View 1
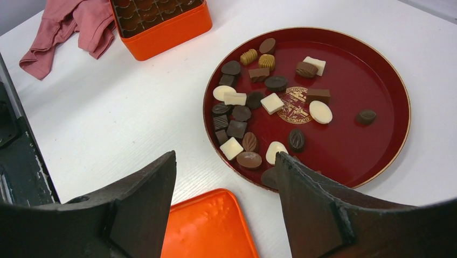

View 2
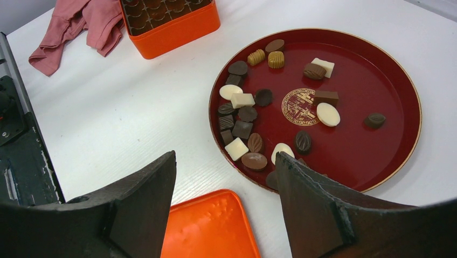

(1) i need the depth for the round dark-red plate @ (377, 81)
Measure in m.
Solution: Roughly 0.368 metres
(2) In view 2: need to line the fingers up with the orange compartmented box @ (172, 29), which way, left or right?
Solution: Left
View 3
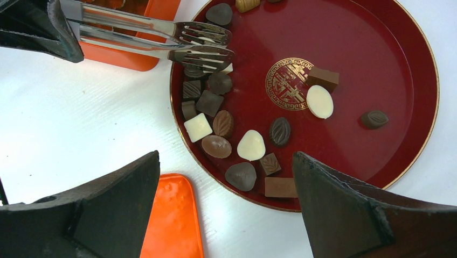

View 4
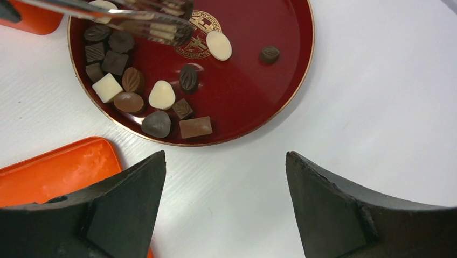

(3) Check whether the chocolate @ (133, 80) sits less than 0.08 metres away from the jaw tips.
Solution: No
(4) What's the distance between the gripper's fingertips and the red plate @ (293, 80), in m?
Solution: Roughly 0.186 metres
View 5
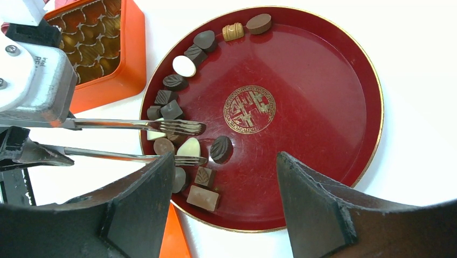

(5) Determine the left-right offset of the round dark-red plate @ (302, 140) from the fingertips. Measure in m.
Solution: 0.091 metres to the right
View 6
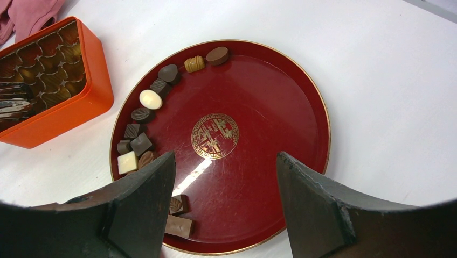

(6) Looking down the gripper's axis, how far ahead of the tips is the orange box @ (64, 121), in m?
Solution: Roughly 0.164 metres
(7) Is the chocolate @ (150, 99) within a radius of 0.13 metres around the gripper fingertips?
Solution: No
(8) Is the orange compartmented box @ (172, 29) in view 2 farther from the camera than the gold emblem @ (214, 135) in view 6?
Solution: Yes
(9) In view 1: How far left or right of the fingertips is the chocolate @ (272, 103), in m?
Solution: 0.072 metres to the right
